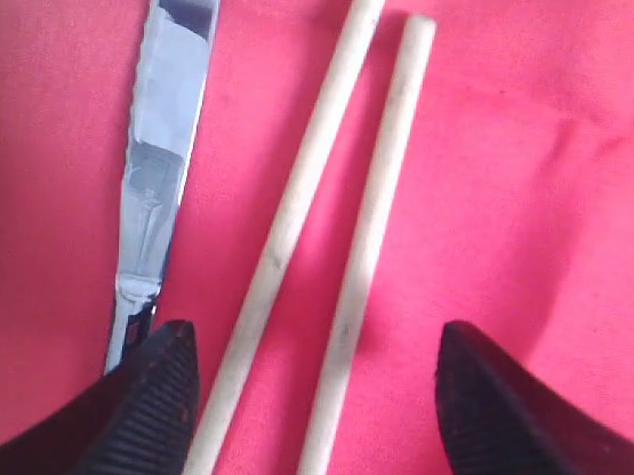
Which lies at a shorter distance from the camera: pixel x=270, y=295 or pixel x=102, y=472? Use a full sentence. The nearer to the camera, of pixel x=270, y=295 and pixel x=102, y=472, is pixel x=102, y=472.
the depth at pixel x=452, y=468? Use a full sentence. Pixel x=452, y=468 has a depth from the camera of 11.2 centimetres.
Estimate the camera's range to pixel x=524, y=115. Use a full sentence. Along the camera's viewing axis, pixel x=524, y=115 is 13.0 centimetres out.
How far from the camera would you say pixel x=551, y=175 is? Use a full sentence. The range from the camera to pixel x=551, y=175 is 13.1 centimetres.
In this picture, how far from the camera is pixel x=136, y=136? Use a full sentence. The distance between the lens and pixel x=136, y=136 is 13.3 centimetres.
